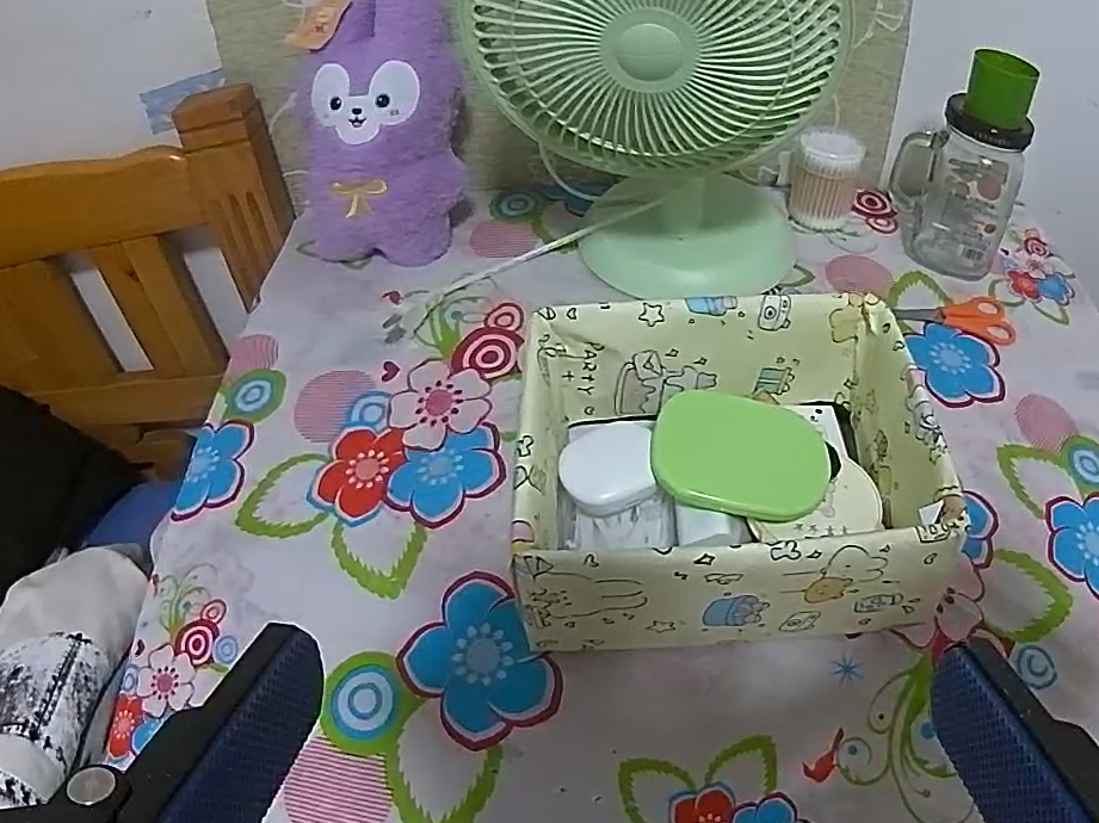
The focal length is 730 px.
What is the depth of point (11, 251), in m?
0.56
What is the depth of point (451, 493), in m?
0.42
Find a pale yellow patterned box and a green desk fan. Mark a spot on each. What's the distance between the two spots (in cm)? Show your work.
Pale yellow patterned box: at (591, 360), depth ≈ 39.8 cm
Green desk fan: at (658, 5), depth ≈ 32.2 cm
Offset in the image plane ≈ 17.7 cm
Depth offset = 39.8 − 32.2 = 7.6 cm
Straight-line distance = √(offset in the image plane² + depth offset²) = √(17.7² + 7.6²) = 19.3 cm
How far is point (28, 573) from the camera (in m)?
0.58
